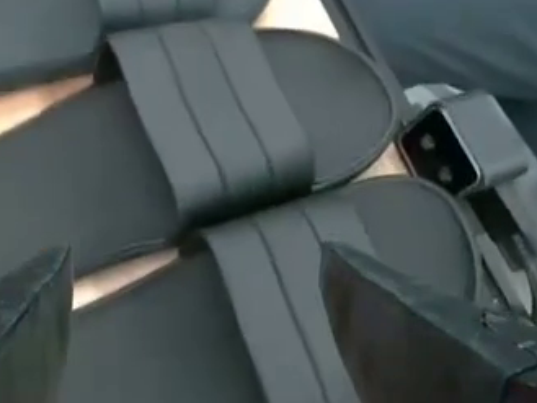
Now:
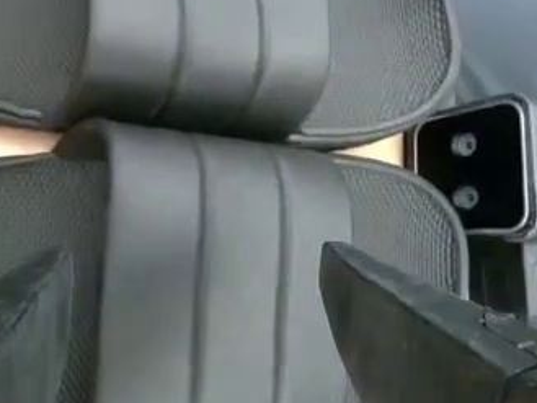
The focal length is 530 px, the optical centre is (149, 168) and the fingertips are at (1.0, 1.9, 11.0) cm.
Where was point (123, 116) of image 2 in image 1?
[210, 221]
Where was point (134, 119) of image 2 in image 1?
[216, 220]
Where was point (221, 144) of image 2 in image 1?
[267, 213]
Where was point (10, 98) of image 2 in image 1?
[145, 237]
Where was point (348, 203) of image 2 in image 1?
[358, 218]
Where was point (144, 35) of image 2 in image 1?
[199, 176]
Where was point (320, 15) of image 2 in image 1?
[291, 116]
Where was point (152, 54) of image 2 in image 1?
[208, 184]
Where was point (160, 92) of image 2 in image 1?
[222, 200]
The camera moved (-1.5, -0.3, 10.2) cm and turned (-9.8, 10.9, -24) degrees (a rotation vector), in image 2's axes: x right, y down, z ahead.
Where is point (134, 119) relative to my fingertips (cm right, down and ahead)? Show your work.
In image 1: (216, 220)
Lens distortion: small
Corrected for the turn = (216, 220) rotated by (9.8, -10.9, 24) degrees = (109, 133)
Disparity in x = 109 - 134 = -25 px
Pixels from centre = 109 - 149 = -40 px
Depth = (focal length · move right - pixels from centre · move ahead) / disparity = (530 · (-1.5) - (-40) · 10.2) / (-25) = (-795 - (-408)) / (-25) = -387 / (-25) = 15.5 cm
Right of the camera = (x - centre x) · depth / focal length = (134 - 149) · 15.5 / 530 = -0.4 cm
Down from the camera = (y - centre y) · depth / focal length = (119 - 168) · 15.5 / 530 = -1.4 cm
From the fingertips = (right, down, depth) - fingertips = (-0.4, -1.4, 15.5) - (1.0, 1.9, 11.0) = (-1.4, -3.3, 4.5) cm
Between the fingers? no
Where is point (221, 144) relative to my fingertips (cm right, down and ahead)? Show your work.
In image 1: (267, 213)
Lens distortion: small
Corrected for the turn = (267, 213) rotated by (9.8, -10.9, 24) degrees = (157, 147)
Disparity in x = 157 - 221 = -64 px
Pixels from centre = 157 - 149 = 8 px
Depth = (focal length · move right - pixels from centre · move ahead) / disparity = (530 · (-1.5) - 8 · 10.2) / (-64) = (-795 - 81.6) / (-64) = -876.6 / (-64) = 13.7 cm
Right of the camera = (x - centre x) · depth / focal length = (221 - 149) · 13.7 / 530 = 1.9 cm
Down from the camera = (y - centre y) · depth / focal length = (144 - 168) · 13.7 / 530 = -0.6 cm
From the fingertips = (right, down, depth) - fingertips = (1.9, -0.6, 13.7) - (1.0, 1.9, 11.0) = (0.9, -2.5, 2.7) cm
Between the fingers? no
